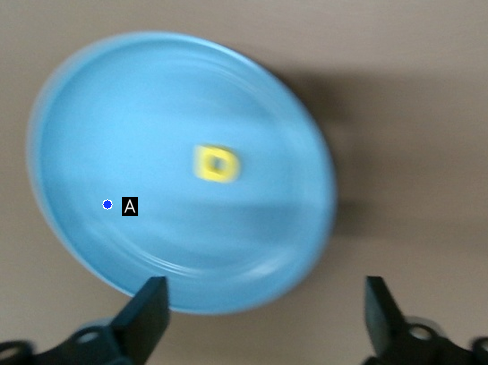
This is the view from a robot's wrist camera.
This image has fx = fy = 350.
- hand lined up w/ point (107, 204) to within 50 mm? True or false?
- false
